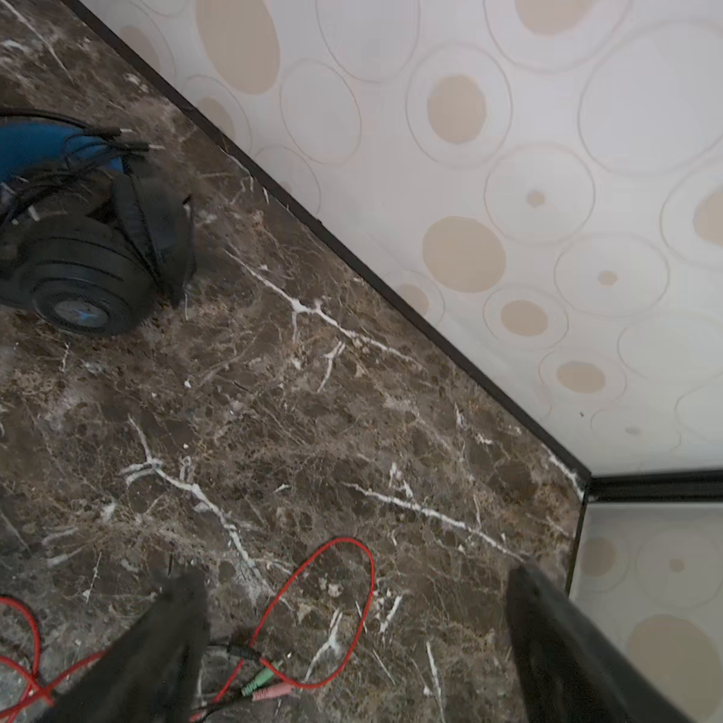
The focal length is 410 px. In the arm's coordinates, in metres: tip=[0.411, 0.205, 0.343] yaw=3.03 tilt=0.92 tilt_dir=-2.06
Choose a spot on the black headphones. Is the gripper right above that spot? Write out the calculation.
Black headphones: pixel (81, 267)
Spot straight below the gripper: (197, 540)
Offset right in the picture ≈ -0.115 m
Offset up in the picture ≈ 0.181 m
Picture right, in the arm's axes = (cos(yaw), sin(yaw)) = (cos(3.03), sin(3.03)) = (-0.994, 0.111)
Picture up, in the arm's axes = (-sin(yaw), cos(yaw)) = (-0.111, -0.994)
Move = offset right × picture right + offset up × picture up = -0.115 × (-0.994, 0.111) + 0.181 × (-0.111, -0.994) = (0.094, -0.193) m
Target = tip + move = (0.411, 0.205) + (0.094, -0.193) = (0.505, 0.012) m
Distance to move = √(0.094² + (-0.193)²) = 0.215 m
Lined up (within 0.02 m)? 0.215 ≥ 0.02, so no
